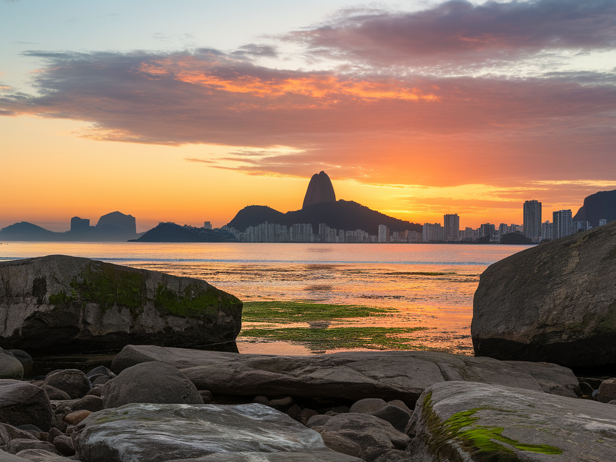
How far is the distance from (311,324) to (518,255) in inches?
265

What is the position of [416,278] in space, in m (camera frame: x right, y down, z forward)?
(7.35, 3.23, 37.52)

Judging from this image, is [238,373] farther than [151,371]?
Yes

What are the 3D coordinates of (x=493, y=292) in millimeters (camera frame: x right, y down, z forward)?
(3795, 1266, 11234)

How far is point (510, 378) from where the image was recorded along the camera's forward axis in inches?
320

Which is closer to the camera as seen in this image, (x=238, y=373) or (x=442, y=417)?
(x=442, y=417)

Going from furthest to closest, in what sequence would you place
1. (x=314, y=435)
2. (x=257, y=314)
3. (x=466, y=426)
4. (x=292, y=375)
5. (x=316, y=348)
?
1. (x=257, y=314)
2. (x=316, y=348)
3. (x=292, y=375)
4. (x=314, y=435)
5. (x=466, y=426)

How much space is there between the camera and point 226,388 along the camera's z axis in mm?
7882

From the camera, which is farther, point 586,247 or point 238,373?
point 586,247

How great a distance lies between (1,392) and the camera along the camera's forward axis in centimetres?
611

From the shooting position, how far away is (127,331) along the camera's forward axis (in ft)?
41.1

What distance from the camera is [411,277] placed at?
1504 inches

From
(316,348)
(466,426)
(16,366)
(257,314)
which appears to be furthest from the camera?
(257,314)

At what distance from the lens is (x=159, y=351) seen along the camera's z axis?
9.77m

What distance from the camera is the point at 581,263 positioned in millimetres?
10272

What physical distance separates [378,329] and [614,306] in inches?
274

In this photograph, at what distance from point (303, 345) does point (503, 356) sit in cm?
461

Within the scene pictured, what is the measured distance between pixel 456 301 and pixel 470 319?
17.1 ft

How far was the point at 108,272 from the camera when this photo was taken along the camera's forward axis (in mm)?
12674

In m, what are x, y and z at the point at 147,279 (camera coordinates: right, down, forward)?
(-3.77, 1.13, 13.07)

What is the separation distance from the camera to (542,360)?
1016cm

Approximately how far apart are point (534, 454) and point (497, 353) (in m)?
8.11

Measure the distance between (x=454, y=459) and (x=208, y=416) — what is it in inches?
89.0
